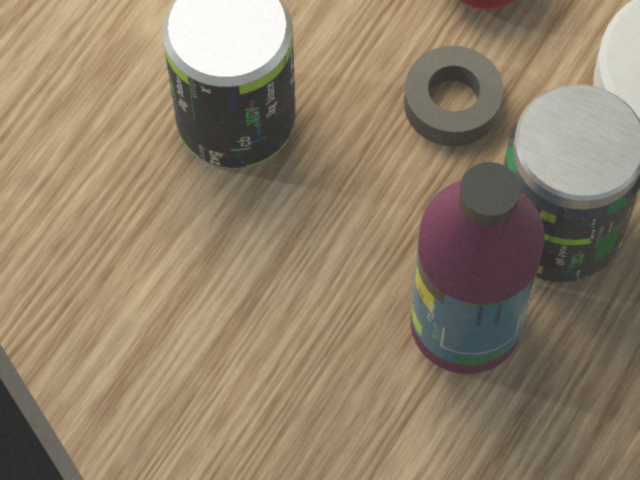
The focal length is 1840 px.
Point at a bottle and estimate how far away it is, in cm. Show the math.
Position in the image: (475, 270)
Edges: (416, 257), (535, 277)
Span in the image = sqrt((535 - 416)^2 + (277 - 257)^2) = 121 px
Real span ≈ 6.3 cm
Distance = focal length * real span / span in the image = 1840 * 6.3 / 121 = 95.8 cm
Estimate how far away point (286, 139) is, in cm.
112.2
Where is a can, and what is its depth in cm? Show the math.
Position in the image: (231, 78)
Edges: (170, 85), (294, 81)
Span in the image = sqrt((294 - 170)^2 + (85 - 81)^2) = 124 px
Real span ≈ 7.2 cm
Distance = focal length * real span / span in the image = 1840 * 7.2 / 124 = 106.8 cm
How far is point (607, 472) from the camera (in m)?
1.04
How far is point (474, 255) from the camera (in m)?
0.94
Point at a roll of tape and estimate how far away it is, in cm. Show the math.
Position in the image: (461, 71)
Edges: (453, 46), (453, 145)
Span in the image = 145 - 46 = 99 px
Real span ≈ 6.3 cm
Distance = focal length * real span / span in the image = 1840 * 6.3 / 99 = 117.1 cm
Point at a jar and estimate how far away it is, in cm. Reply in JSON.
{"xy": [578, 175], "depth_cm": 99.5}
